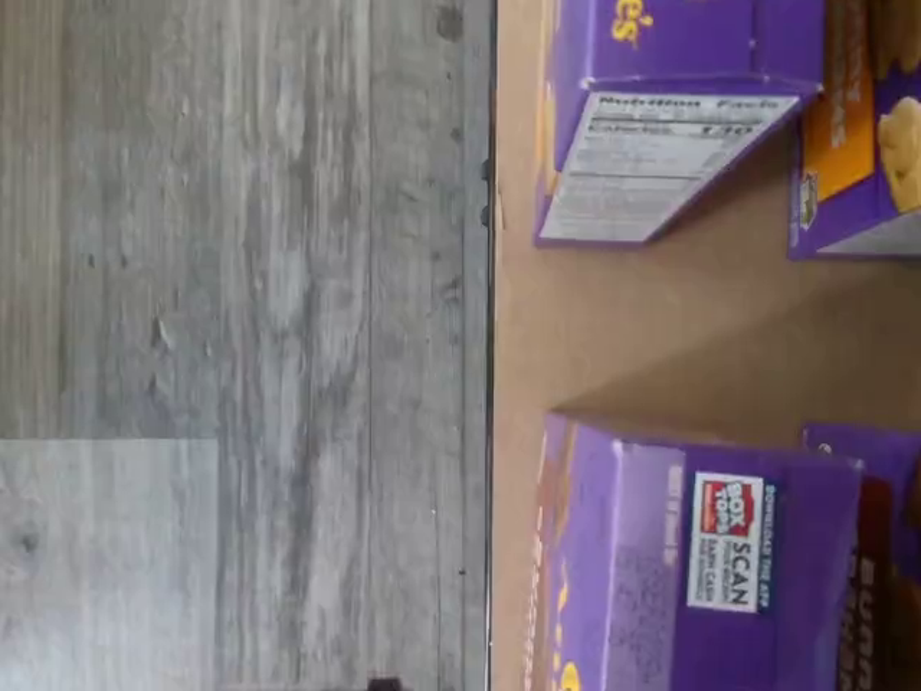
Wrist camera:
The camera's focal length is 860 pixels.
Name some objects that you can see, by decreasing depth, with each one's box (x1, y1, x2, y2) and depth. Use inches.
1. purple snack box: [789, 0, 921, 259], 11.6 in
2. purple snack box: [803, 423, 921, 583], 10.9 in
3. purple snack box: [535, 0, 825, 246], 7.0 in
4. purple snack box: [524, 415, 862, 691], 6.3 in

